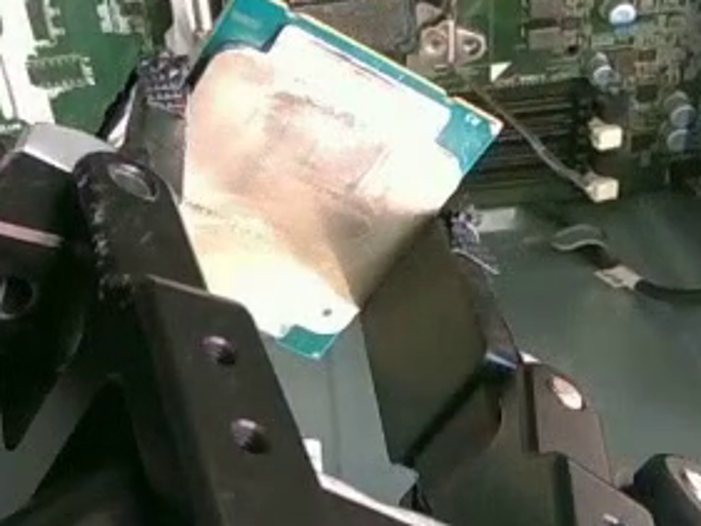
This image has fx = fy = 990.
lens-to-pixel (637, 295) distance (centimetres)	32.3
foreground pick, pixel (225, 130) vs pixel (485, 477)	pixel (485, 477)
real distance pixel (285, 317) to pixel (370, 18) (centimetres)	17.1
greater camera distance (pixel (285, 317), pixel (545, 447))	pixel (285, 317)
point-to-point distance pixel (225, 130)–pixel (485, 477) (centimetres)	6.0
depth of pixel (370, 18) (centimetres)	30.8
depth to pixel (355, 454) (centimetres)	27.2
